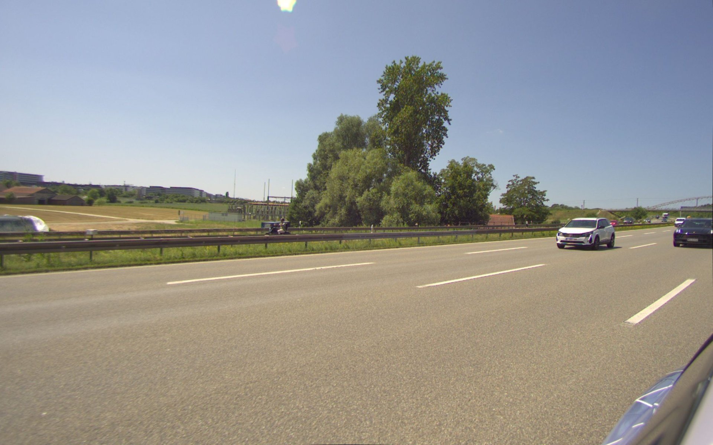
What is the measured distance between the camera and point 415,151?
59.0m

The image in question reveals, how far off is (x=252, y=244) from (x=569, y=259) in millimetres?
12295

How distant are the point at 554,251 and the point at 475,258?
5.63 meters

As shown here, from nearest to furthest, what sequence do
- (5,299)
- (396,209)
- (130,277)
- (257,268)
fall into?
(5,299) < (130,277) < (257,268) < (396,209)

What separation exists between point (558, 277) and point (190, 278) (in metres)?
9.19

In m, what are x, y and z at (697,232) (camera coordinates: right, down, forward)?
(19.24, 0.78, 20.49)

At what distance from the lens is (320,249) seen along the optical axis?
16215mm

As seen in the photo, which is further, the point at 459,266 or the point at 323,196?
the point at 323,196

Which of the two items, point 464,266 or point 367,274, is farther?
point 464,266

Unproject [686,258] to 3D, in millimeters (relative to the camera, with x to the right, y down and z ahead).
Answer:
(12764, 1478, 14039)

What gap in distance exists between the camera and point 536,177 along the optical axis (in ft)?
254

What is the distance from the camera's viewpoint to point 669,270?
10753 mm

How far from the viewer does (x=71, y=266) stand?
10713 millimetres

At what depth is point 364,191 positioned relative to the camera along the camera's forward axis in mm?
51565

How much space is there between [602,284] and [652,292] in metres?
0.94

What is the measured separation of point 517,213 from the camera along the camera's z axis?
253 ft

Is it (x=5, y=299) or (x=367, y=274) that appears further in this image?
(x=367, y=274)

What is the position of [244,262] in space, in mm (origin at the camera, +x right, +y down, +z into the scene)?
(-3591, 1437, 12329)

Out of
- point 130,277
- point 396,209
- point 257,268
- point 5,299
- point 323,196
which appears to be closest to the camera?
point 5,299

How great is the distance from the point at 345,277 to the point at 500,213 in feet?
240

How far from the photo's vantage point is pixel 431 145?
60852mm

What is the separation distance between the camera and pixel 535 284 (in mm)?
8399

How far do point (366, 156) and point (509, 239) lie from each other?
34.1m
